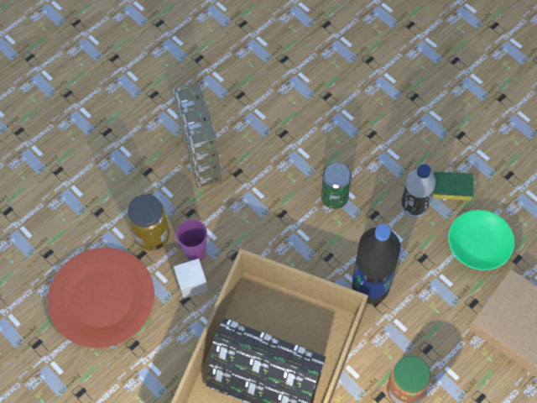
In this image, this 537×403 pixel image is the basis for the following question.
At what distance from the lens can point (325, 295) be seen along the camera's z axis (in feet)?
7.299

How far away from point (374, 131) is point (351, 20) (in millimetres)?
337

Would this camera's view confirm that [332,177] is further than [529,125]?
No

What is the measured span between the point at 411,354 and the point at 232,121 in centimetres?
72.8

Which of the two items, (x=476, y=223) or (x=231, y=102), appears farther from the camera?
(x=231, y=102)

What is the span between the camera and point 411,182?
2242 millimetres

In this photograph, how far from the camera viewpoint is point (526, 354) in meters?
2.160

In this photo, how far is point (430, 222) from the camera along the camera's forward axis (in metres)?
2.353

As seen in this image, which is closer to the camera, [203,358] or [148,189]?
[203,358]

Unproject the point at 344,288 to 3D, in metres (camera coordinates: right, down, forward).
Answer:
(0.165, 0.189, 2.156)

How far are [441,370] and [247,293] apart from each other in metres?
0.469

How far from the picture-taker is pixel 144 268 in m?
2.296

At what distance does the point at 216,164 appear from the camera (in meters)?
2.321

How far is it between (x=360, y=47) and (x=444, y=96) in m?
0.255

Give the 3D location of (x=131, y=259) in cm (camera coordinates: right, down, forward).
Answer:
(-31.9, 13.5, 230.7)

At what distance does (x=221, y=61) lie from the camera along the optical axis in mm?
2556

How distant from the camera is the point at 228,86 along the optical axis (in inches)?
99.36
